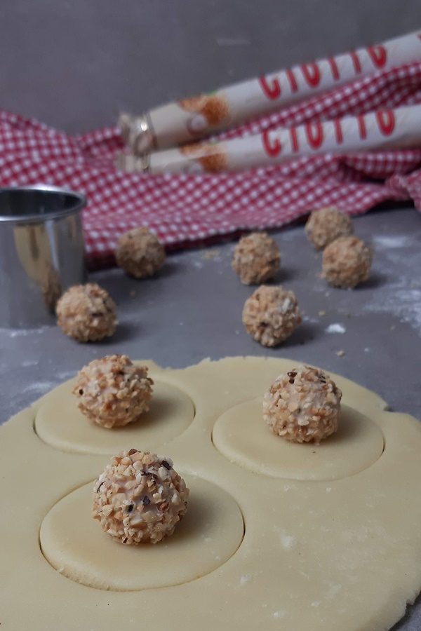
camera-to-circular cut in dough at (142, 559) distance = 25.3 cm
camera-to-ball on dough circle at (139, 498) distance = 25.4 cm
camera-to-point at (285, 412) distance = 29.0 cm
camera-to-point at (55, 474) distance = 28.6 cm
